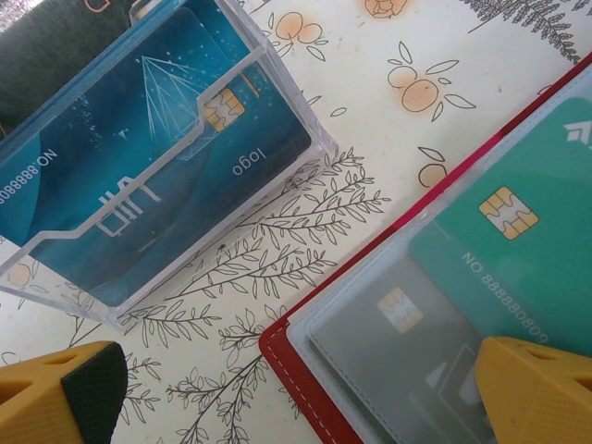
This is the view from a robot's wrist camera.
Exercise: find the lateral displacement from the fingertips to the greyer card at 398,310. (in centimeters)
Right 2.8 centimeters.

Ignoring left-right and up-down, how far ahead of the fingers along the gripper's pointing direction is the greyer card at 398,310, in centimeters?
1.2 centimeters.

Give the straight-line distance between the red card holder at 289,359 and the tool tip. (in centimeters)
2.6 centimeters.

